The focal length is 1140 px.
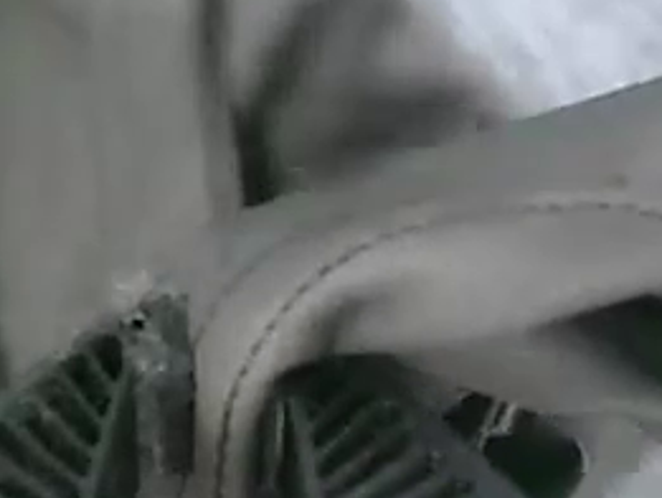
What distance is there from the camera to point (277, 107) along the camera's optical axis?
18.4 centimetres

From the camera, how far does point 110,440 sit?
10.8 cm

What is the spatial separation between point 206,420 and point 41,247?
0.205 ft

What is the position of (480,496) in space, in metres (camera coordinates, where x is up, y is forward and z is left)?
(-0.021, 0.101, -0.013)

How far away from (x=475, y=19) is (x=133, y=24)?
76 millimetres

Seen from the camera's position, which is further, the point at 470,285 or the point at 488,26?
the point at 488,26

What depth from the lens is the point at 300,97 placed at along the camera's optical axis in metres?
0.184

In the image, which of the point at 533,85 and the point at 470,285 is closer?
the point at 470,285

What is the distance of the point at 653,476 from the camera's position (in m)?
0.234

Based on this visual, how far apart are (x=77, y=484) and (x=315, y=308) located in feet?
0.102

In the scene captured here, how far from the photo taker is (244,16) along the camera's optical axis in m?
0.178

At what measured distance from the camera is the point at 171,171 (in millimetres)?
172

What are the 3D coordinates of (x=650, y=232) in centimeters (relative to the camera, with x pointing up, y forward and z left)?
(0.2, 12.3, -3.4)

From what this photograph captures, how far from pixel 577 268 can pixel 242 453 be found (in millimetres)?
41

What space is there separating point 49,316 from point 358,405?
0.075 meters

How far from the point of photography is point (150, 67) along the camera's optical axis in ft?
0.556

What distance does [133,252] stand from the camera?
17.4 cm

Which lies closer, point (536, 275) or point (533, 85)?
point (536, 275)

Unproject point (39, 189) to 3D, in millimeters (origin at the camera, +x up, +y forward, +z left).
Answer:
(9, 173, 44)

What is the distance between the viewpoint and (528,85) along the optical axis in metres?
0.220

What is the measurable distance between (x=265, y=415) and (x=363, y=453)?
0.67 inches
